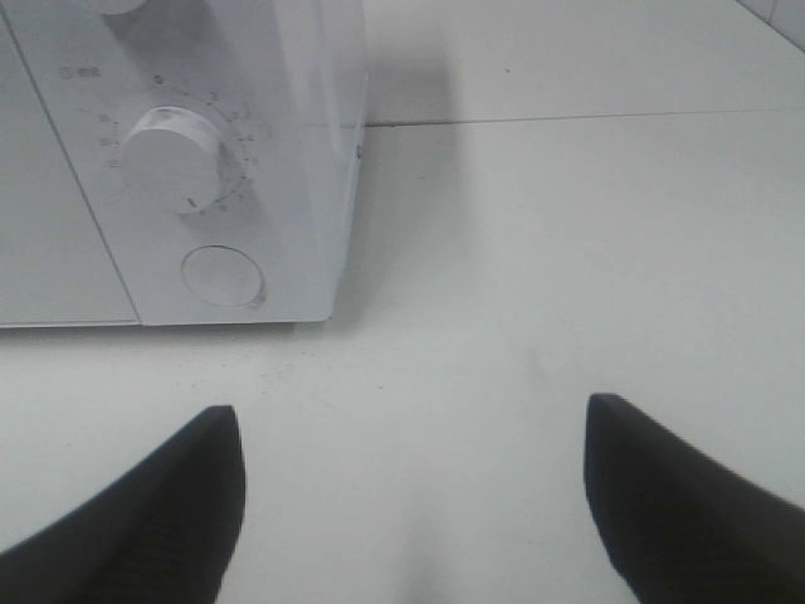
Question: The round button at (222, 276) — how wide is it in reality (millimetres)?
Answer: About 35 mm.

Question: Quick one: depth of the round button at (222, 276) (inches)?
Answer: About 10.9 in.

